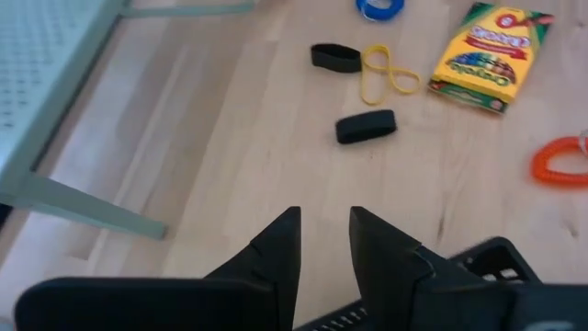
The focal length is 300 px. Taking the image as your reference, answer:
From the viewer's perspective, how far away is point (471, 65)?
275 millimetres

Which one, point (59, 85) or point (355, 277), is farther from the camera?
point (355, 277)

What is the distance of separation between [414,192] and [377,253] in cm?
19.4

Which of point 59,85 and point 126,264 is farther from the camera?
point 126,264

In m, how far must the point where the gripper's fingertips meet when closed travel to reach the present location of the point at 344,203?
0.160

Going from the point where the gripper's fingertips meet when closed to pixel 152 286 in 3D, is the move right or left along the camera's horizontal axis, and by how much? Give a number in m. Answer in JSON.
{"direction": "left", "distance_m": 0.027}

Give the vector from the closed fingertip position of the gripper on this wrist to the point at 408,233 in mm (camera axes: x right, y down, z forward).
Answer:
(81, 34, 133)

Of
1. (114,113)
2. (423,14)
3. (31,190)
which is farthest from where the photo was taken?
(114,113)

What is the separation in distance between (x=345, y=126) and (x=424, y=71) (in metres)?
0.104

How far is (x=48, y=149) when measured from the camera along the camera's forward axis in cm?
38.9

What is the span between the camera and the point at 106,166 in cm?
35.2

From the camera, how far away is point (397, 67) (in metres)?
0.306

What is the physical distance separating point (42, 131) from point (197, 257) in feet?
0.523

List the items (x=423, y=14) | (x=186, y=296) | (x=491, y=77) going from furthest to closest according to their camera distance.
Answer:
1. (x=423, y=14)
2. (x=491, y=77)
3. (x=186, y=296)

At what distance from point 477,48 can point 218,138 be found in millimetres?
275

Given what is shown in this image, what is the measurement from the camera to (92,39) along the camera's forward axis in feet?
0.658

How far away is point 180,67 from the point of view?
0.388 metres

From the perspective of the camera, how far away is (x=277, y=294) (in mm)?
56

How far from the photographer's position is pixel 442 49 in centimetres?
30.2

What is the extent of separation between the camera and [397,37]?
12.65 inches

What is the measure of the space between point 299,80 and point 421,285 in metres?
0.301

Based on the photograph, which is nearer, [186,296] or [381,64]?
[186,296]

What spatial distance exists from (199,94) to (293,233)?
1.053 feet

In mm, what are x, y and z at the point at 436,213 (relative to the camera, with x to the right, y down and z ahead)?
(115, 37, 243)

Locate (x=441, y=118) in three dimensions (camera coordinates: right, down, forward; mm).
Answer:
(134, -46, 274)

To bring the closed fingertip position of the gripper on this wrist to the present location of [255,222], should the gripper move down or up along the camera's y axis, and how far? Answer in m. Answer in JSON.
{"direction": "down", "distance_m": 0.031}

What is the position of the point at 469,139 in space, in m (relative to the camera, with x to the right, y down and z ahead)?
(0.152, -0.026, 0.260)
